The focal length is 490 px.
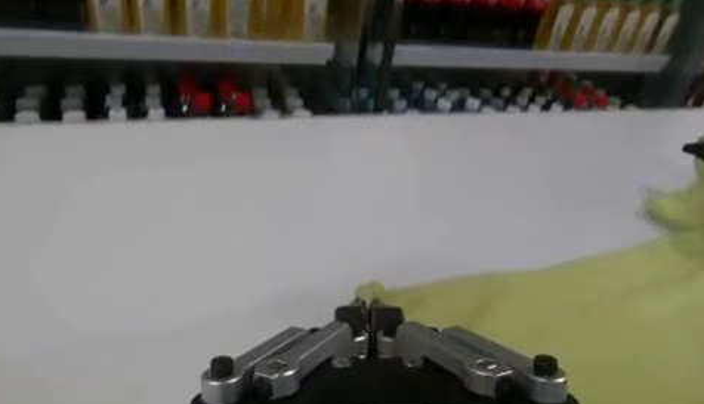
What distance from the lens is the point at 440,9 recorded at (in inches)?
40.71

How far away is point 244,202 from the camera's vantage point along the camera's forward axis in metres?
0.33

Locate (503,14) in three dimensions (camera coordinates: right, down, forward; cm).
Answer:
(33.9, -42.0, 109.5)

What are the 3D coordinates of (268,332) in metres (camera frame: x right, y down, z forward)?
(-0.041, 0.063, 0.236)

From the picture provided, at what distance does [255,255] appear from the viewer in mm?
282

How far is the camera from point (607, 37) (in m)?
1.24

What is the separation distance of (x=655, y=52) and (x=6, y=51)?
4.910 feet

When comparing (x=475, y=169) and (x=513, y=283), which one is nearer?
(x=513, y=283)

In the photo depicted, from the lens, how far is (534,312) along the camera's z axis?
27.9 cm

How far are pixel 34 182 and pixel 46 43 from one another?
0.60m

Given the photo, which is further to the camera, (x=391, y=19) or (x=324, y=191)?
(x=391, y=19)

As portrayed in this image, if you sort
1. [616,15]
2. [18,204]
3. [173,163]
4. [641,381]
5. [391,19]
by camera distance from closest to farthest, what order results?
1. [641,381]
2. [18,204]
3. [173,163]
4. [391,19]
5. [616,15]

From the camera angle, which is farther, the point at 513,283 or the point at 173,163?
the point at 173,163

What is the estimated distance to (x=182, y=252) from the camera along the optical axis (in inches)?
10.72

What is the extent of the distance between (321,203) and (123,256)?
0.13 m

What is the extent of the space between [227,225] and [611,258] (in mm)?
259

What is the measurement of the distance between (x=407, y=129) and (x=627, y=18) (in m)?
1.07

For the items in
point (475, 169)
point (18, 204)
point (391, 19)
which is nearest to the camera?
point (18, 204)

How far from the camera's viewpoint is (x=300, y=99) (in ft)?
3.61

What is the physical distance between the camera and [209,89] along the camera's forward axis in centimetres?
98.8

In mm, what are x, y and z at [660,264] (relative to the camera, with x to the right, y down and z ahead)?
(213, 43, 342)

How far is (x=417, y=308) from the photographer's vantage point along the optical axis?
269mm

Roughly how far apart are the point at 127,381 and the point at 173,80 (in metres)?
0.90
